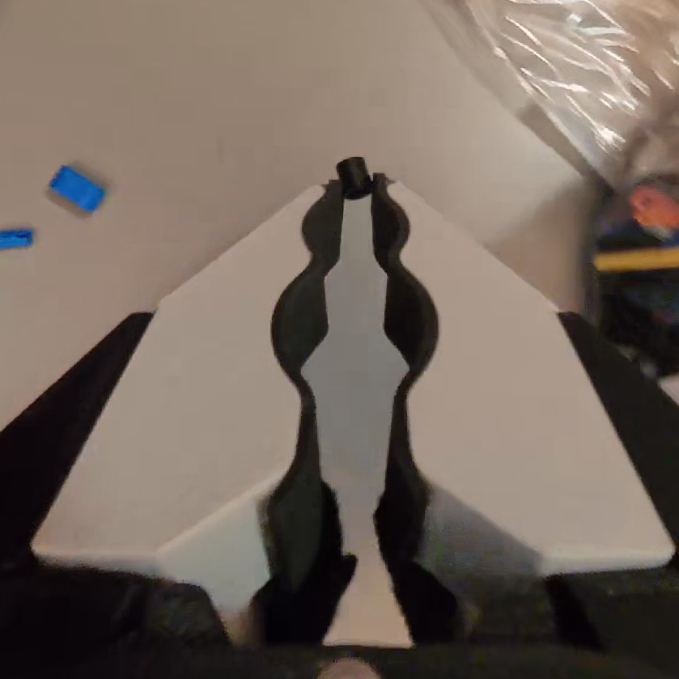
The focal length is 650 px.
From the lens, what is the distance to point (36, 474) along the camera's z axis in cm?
7.4

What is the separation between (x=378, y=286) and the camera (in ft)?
0.701

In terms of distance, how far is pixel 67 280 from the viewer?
20.8 cm

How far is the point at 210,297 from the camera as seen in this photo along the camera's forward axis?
3.85 inches

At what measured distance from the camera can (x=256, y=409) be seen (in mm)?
81

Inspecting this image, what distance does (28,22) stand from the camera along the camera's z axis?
0.654 feet

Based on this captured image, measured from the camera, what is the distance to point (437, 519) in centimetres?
7.3

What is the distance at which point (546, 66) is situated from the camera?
0.208m
